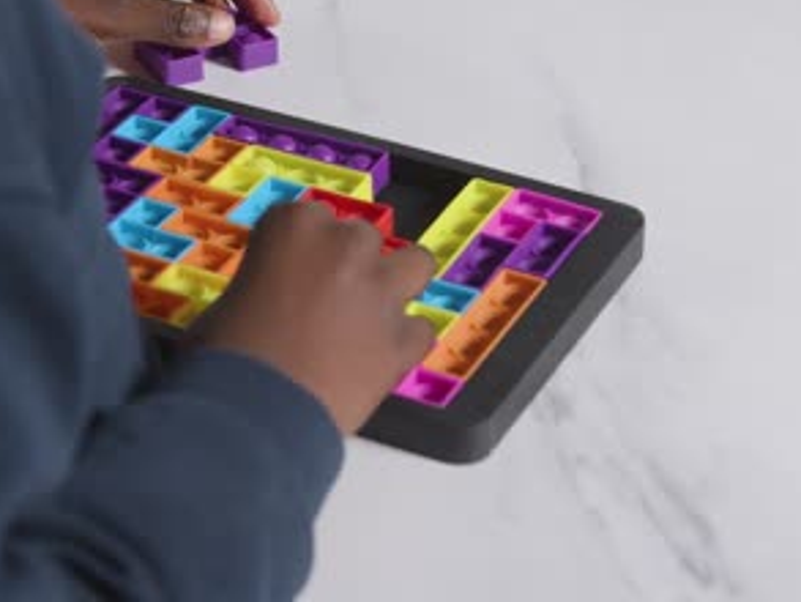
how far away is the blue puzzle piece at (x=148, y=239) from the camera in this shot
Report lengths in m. The depth is 1.259 meters.
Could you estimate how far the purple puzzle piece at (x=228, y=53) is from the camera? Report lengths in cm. About 142.5 centimeters from the camera.
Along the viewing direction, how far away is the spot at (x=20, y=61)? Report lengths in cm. Estimated at 99.2 centimeters.
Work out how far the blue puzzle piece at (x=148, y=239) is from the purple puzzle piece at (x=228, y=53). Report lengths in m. Somewhere around 0.187 meters.
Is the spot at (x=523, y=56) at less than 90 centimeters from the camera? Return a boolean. False
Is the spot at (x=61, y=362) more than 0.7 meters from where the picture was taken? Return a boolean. True
